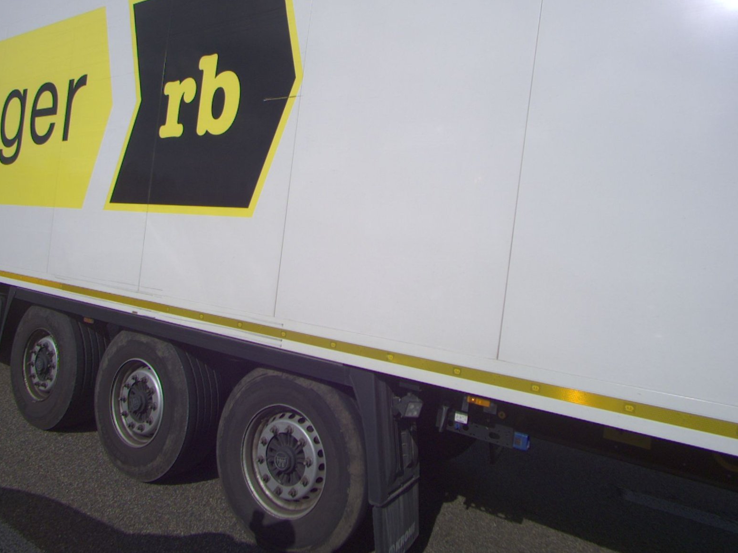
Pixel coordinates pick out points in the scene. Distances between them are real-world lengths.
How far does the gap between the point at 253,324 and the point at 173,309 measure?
76 centimetres

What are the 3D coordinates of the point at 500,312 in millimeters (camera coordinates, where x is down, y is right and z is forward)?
(146, 551, 2004)

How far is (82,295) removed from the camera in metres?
3.37

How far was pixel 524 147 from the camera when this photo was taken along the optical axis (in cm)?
198

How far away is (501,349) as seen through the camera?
196 centimetres

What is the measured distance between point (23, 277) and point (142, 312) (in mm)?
1478

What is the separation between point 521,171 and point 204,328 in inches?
85.9

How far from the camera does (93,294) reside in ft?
10.9

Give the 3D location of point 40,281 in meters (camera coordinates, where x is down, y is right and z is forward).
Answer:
(0.04, -2.72, 3.74)

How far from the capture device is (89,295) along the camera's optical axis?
3.33 metres

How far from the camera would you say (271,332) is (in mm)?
2440

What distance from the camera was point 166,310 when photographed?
2.96 metres

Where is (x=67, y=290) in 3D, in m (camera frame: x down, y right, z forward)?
(0.11, -2.33, 3.49)

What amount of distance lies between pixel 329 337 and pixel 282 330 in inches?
11.2

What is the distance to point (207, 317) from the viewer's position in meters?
2.72

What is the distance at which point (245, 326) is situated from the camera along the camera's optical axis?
10.1 ft
